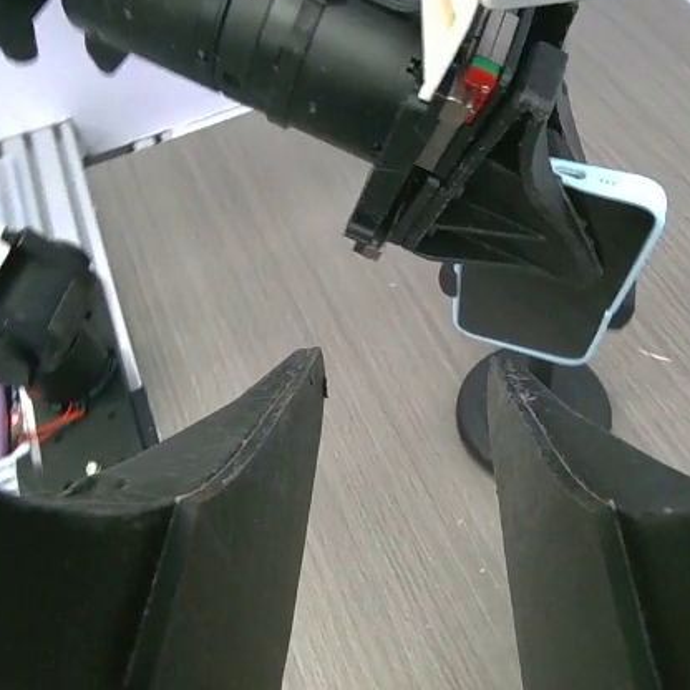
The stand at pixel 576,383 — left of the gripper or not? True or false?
False.

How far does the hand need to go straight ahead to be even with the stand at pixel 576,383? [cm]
18.0 centimeters from the fingertips.

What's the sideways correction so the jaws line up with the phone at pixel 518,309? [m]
Approximately 0.052 meters right.

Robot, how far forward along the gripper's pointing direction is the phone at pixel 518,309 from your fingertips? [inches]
4.4 inches in the pointing direction.

